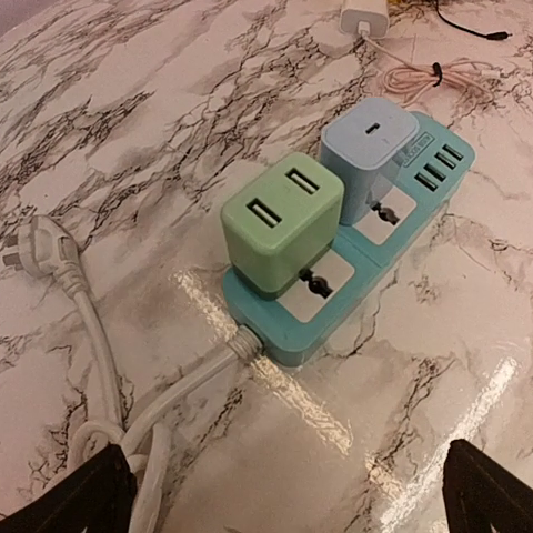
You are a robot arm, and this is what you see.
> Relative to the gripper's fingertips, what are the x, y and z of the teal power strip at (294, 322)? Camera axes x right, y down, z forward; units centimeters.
(0.3, -3.4, 5.8)
